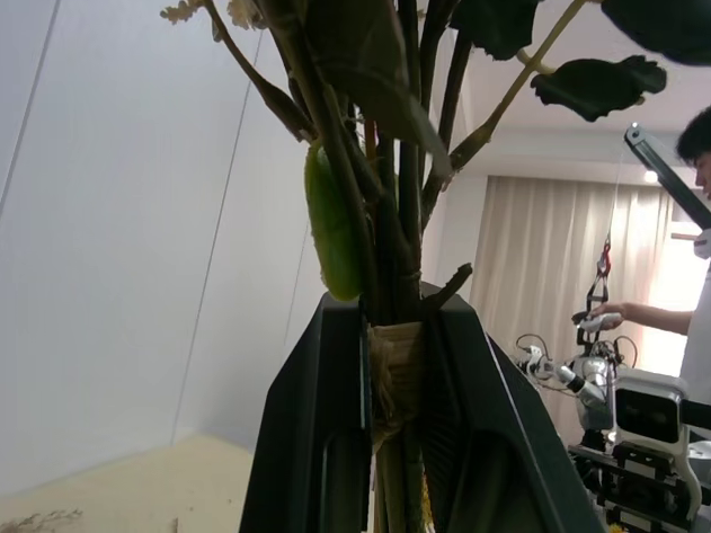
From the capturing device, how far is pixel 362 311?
81mm

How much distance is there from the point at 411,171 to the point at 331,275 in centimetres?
2.3

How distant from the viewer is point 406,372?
0.080 meters

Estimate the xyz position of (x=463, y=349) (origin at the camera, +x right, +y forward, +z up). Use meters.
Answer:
(0.017, 0.071, -0.013)

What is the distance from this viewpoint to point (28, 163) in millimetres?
496

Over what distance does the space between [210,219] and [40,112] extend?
1.057 feet

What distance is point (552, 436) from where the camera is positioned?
0.062 metres

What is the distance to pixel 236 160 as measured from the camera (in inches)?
31.84

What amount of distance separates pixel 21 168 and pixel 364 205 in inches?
22.31

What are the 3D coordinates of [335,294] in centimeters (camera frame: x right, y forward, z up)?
(-0.4, 8.3, -0.5)

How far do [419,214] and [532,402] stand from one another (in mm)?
36

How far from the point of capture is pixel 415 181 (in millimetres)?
77

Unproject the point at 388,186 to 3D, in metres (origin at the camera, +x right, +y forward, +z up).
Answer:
(0.006, 0.078, 0.014)

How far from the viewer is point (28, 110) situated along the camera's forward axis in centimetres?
48.4

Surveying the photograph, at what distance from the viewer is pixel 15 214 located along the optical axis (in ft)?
1.627

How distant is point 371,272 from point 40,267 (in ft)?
1.946

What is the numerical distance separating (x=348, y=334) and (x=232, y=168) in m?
0.790

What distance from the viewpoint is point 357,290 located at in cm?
8.2
